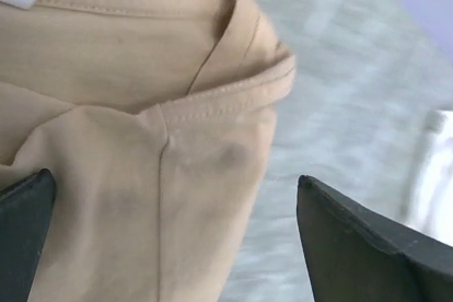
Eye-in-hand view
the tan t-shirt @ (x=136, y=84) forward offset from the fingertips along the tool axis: 3.4 cm
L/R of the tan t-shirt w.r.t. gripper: Left
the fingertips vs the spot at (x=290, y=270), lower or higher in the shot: Higher
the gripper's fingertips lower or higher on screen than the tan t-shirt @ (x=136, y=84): Lower
